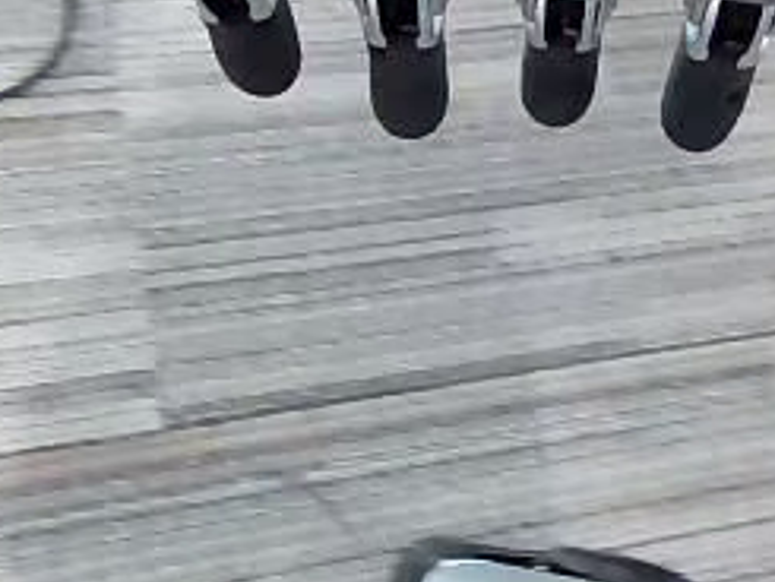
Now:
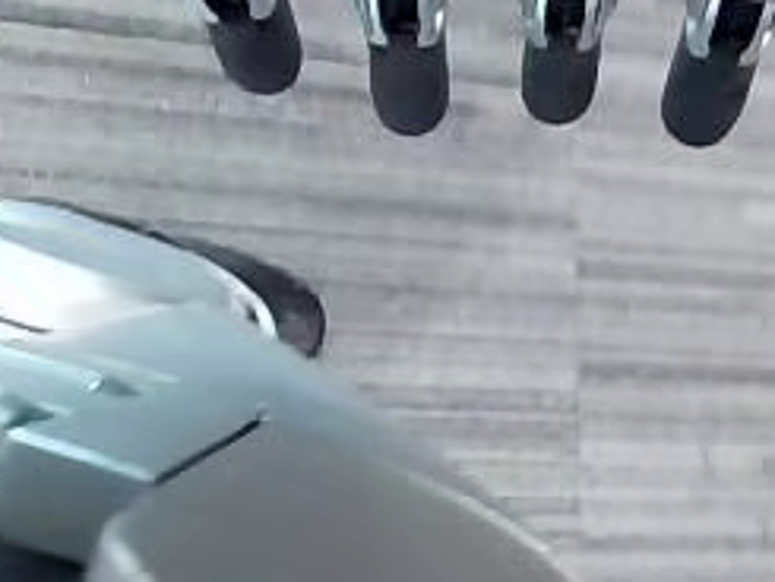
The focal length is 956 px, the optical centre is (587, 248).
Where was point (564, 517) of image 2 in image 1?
out of view
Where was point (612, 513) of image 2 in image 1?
out of view
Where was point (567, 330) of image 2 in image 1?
out of view
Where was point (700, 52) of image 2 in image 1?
on the gripper
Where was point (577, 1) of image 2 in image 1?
on the gripper
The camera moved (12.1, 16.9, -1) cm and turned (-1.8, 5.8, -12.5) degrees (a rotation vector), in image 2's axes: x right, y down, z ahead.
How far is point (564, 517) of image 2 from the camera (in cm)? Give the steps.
Same point in image 1: out of view, so can't triangulate
Depth by eye ≈ 61.4 cm
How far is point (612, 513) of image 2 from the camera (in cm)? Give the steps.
Same point in image 1: out of view, so can't triangulate
Depth by eye ≈ 62.4 cm
